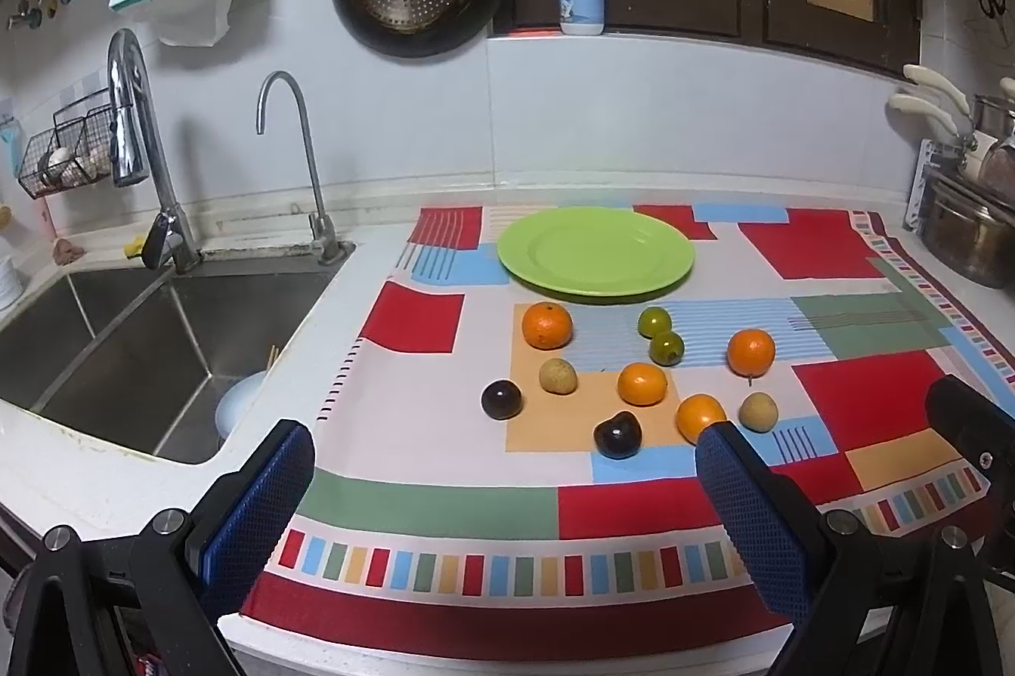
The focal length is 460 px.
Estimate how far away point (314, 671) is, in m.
0.16
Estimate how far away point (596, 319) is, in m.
0.42
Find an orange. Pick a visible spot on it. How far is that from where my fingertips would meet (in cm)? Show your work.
Where the fingertips would meet: pixel (503, 412), depth ≈ 13.1 cm
Orange: pixel (546, 322), depth ≈ 37.1 cm
Ahead = object depth − fingertip depth = 37.1 − 13.1 = 24.0 cm
Right of the fingertips ≈ 3.4 cm
Down from the fingertips ≈ -1.0 cm
Total distance = √(ahead² + right² + down²) = √(24.0² + 3.4² + (-1.0)²) = 24.3 cm
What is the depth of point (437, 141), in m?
0.60
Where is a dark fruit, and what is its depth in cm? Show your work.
Pixel: (617, 435)
Edge pixels: (597, 449), (640, 426)
Size in the image = √((640 − 597)² + (449 − 426)²) = 49 px
Real size ≈ 3.0 cm
Depth = focal length × real size / size in the image = 460 × 3.0 / 49 = 28.2 cm
